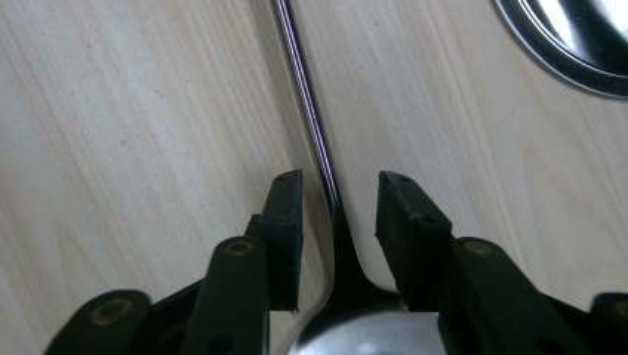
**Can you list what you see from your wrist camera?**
Gripper fingers, a metal utensil, a shiny round metal object, a wood-grain surface

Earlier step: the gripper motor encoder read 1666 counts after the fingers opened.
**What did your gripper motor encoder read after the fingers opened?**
1666 counts

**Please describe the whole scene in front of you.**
My two black gripper fingers are open on either side of a shiny metal utensil with a long thin handle and a wide rounded end. It lies on a pale wood-grain surface. Part of a shiny round metal object shows in the upper right corner.

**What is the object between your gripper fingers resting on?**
A light wood-grain surface

**what depth is the point @ (587, 36) at
Measure in centimeters. A rough figure will do. Format: JSON**
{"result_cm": 13}

